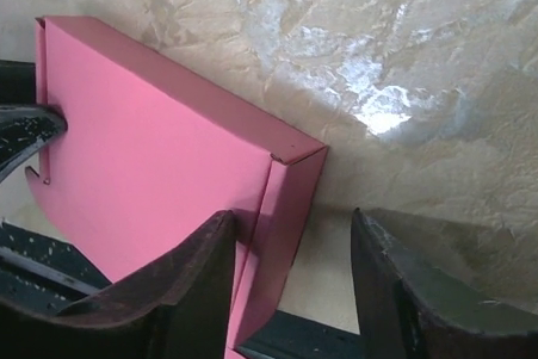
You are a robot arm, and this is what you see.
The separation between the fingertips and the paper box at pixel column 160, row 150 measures 5.4 centimeters.
